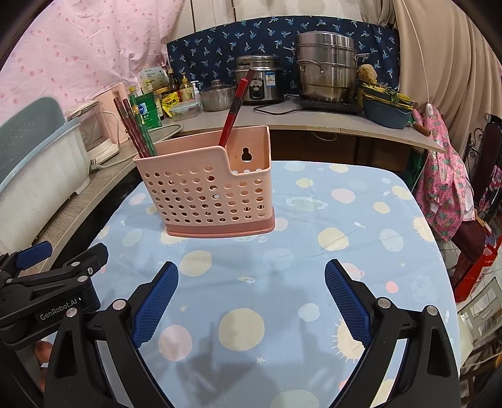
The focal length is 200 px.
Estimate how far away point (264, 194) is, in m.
0.256
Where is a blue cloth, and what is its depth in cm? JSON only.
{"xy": [251, 330], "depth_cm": 18.7}
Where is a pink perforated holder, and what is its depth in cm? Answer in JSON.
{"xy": [208, 190], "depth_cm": 24.7}
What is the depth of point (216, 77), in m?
1.025
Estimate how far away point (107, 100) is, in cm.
48.7
